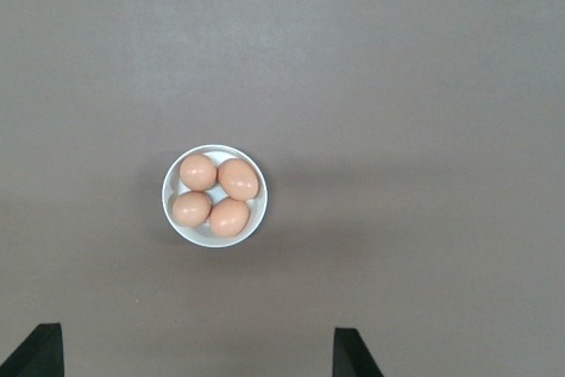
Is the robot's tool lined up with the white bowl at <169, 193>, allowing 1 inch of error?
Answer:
nope
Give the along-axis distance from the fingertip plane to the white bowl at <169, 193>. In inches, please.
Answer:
That'd be 14.7 inches.
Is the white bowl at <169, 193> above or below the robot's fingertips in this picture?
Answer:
The white bowl at <169, 193> appears above the robot's fingertips in the picture.
